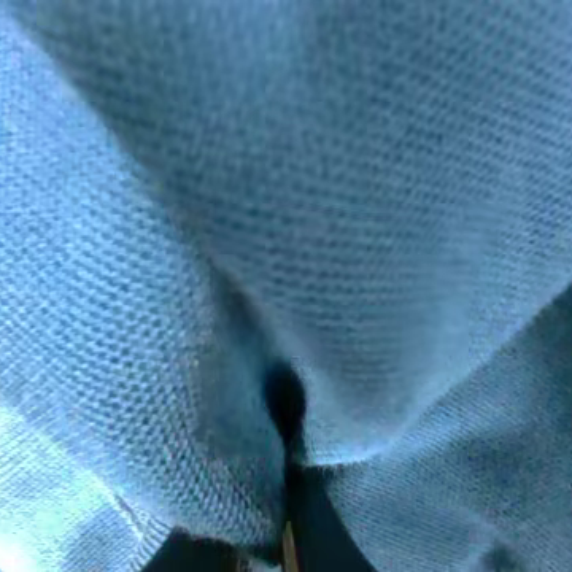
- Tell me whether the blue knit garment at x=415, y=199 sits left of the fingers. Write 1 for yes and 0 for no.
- 0
